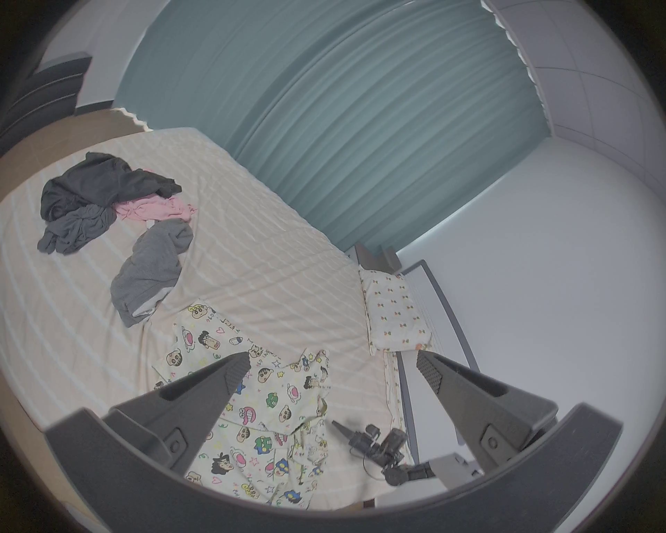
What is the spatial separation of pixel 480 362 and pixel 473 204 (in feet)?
4.364

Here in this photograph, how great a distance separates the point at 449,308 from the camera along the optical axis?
3.380ft

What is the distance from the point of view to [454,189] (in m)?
1.331

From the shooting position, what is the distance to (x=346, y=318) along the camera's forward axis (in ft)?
3.046

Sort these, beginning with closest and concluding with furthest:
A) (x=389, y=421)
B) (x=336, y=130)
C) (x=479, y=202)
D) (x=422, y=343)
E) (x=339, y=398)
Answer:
(x=339, y=398) → (x=389, y=421) → (x=422, y=343) → (x=336, y=130) → (x=479, y=202)

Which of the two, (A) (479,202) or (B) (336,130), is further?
(A) (479,202)

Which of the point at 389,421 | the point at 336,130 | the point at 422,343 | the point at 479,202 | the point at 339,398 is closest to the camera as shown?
the point at 339,398

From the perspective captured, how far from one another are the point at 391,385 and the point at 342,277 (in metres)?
0.710

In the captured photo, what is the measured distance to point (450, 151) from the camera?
112.5 centimetres

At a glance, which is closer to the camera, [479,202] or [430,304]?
[430,304]

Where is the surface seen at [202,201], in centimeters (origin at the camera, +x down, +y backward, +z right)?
(-27.2, -62.5, -53.9)

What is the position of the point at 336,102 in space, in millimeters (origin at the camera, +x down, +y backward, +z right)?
(-1127, -970, 32)

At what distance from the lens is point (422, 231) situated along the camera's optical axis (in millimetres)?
1625

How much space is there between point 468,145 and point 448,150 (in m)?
0.202

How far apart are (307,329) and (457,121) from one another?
1759mm

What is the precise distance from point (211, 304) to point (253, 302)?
14.3 centimetres

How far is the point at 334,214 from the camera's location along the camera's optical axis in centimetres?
155.2

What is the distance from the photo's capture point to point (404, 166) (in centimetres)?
125.5

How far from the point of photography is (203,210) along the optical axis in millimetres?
608

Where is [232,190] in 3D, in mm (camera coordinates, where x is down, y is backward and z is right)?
(-393, -814, -510)

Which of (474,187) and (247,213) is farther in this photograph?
(474,187)

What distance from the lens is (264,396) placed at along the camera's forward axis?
1.348 feet

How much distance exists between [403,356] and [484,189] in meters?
1.645
